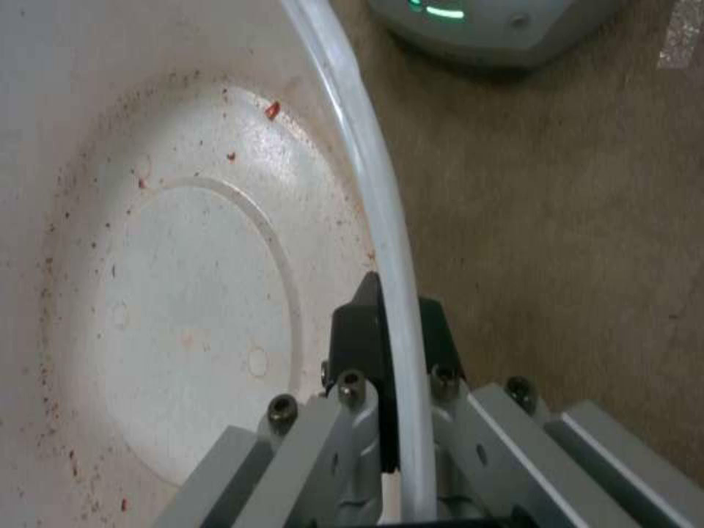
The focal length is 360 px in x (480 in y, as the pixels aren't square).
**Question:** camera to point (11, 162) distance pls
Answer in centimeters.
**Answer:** 18.1 cm.

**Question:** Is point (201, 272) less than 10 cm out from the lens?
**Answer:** No.

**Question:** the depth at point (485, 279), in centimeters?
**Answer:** 69.6 cm.

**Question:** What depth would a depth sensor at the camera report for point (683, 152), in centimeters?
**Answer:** 58.6 cm.

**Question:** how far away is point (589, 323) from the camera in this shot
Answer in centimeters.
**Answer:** 63.9 cm.

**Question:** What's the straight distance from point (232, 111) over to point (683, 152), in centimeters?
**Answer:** 73.2 cm.

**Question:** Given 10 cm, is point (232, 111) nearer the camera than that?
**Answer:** No.

